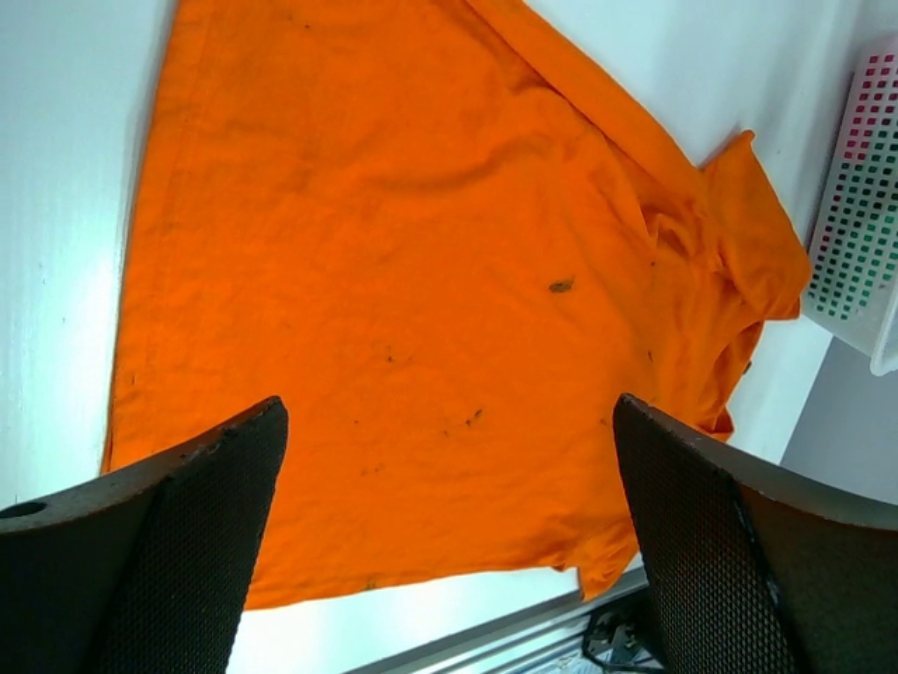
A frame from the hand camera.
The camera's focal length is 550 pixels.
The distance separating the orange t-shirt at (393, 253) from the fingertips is 17.2 centimeters.
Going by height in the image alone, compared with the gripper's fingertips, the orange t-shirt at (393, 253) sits higher.
